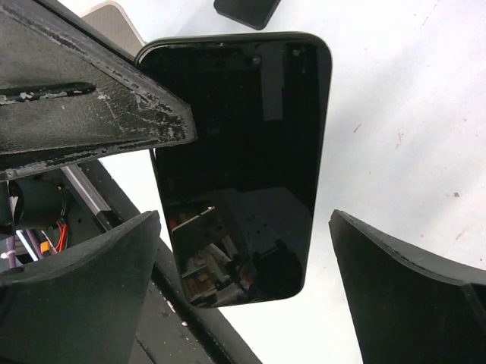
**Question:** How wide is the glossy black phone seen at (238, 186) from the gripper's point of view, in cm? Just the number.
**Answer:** 7.0

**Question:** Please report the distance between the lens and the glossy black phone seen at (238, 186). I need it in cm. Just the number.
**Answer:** 13.1

